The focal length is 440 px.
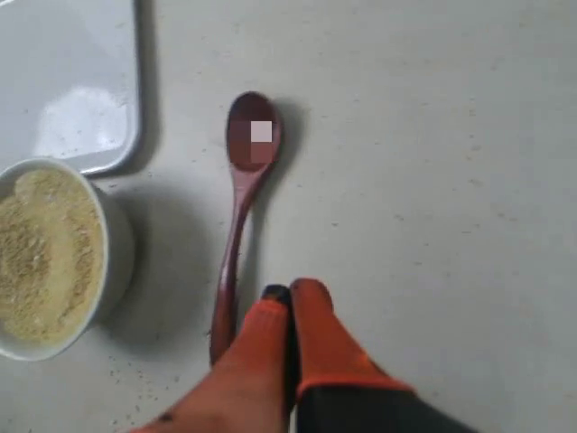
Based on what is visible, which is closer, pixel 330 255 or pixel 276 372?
pixel 276 372

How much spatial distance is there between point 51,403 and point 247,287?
0.603 feet

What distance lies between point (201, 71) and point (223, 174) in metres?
0.076

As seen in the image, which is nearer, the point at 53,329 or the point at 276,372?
the point at 276,372

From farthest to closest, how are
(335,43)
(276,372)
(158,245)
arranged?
(158,245)
(335,43)
(276,372)

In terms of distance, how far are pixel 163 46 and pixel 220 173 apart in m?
0.110

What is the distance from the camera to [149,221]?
1.026ft

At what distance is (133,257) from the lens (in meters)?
0.292

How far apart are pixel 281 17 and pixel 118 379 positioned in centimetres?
26.5

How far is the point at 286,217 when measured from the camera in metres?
0.272

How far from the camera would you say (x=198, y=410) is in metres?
0.066

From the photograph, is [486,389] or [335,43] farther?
[335,43]

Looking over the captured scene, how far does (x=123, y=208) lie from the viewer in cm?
32.3

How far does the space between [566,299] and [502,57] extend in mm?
124

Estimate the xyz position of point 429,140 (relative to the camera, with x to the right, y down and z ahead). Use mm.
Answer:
(77, -41, 242)

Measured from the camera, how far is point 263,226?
0.911 ft

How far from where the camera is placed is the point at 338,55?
267 millimetres

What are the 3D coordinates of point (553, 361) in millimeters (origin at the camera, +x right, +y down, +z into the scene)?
(123, 67, 212)

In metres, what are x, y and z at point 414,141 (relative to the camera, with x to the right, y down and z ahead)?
(0.069, -0.041, 0.245)

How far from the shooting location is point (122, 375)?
1.019 ft

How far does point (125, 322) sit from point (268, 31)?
0.220m

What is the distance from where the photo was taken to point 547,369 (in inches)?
8.39

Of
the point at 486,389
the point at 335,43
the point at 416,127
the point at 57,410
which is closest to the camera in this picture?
the point at 486,389
